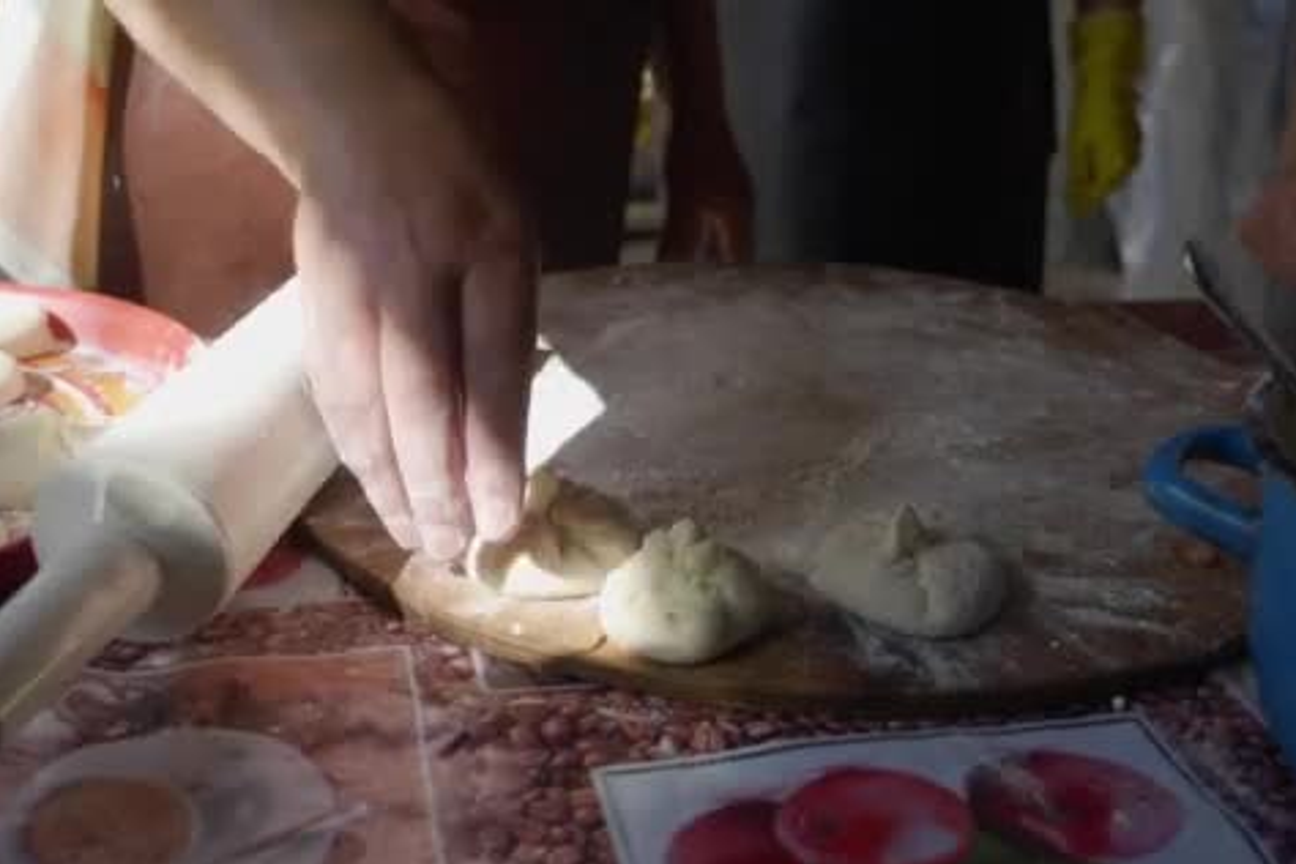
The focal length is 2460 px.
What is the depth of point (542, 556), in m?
1.078
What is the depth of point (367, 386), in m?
1.004
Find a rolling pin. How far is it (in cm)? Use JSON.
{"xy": [146, 529], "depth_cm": 101.1}
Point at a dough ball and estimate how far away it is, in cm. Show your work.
Location: (909, 578)
Opposite edges: (816, 556), (1004, 597)
Size in the image = √((1004 − 816)² + (597 − 556)²) = 192 px
Physical size ≈ 8.3 cm
Depth = focal length × physical size / size in the image = 2460 × 8.3 / 192 = 106.3 cm
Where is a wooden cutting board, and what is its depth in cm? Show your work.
Location: (846, 447)
Opposite edges: (329, 488), (1239, 578)
Size in the image = √((1239 − 329)² + (578 − 488)²) = 914 px
Physical size ≈ 47.2 cm
Depth = focal length × physical size / size in the image = 2460 × 47.2 / 914 = 127.0 cm
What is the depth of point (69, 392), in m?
1.310
